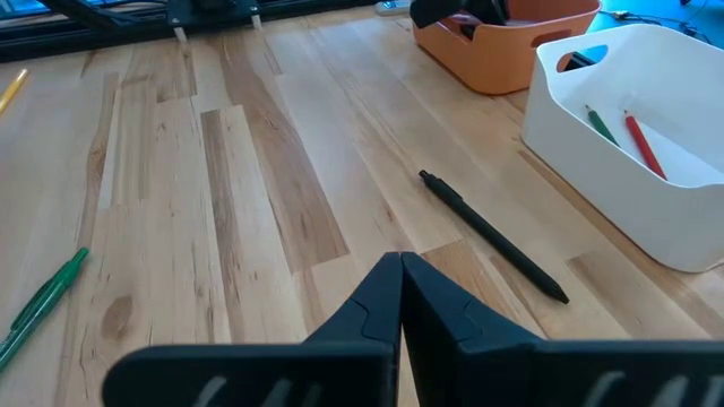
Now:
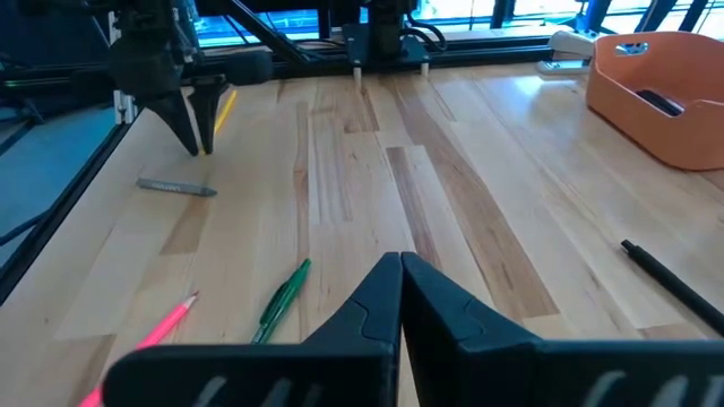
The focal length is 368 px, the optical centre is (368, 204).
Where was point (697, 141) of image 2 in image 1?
[492, 66]
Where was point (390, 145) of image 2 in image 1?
[206, 109]
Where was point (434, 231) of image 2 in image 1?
[237, 193]
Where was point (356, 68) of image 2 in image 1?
[177, 28]
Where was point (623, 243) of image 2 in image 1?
[421, 173]
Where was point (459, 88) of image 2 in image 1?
[293, 39]
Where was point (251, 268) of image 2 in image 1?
[16, 271]
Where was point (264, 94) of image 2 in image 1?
[66, 69]
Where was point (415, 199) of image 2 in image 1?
[222, 163]
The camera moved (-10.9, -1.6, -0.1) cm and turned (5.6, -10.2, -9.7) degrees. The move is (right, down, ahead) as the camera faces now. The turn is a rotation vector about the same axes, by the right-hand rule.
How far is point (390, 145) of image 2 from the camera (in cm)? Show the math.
In image 1: (206, 109)
Lens distortion: small
Corrected for the turn = (206, 109) rotated by (-5.6, 10.2, 9.7) degrees = (295, 132)
Parallax in x = 295 − 390 = -95 px
Pixels from centre = 295 − 368 = -73 px
Depth = (focal length × move right − pixels from centre × move ahead) / parallax = (368 × (-10.9) − (-73) × (-0.1)) / (-95) = (-4011.2 − 7.3) / (-95) = -4018.5 / (-95) = 42.3 cm
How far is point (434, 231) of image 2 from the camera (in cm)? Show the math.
In image 1: (237, 193)
Lens distortion: small
Corrected for the turn = (237, 193) rotated by (-5.6, 10.2, 9.7) degrees = (307, 213)
Parallax in x = 307 − 434 = -127 px
Pixels from centre = 307 − 368 = -61 px
Depth = (focal length × move right − pixels from centre × move ahead) / parallax = (368 × (-10.9) − (-61) × (-0.1)) / (-127) = (-4011.2 − 6.1) / (-127) = -4017.3 / (-127) = 31.6 cm
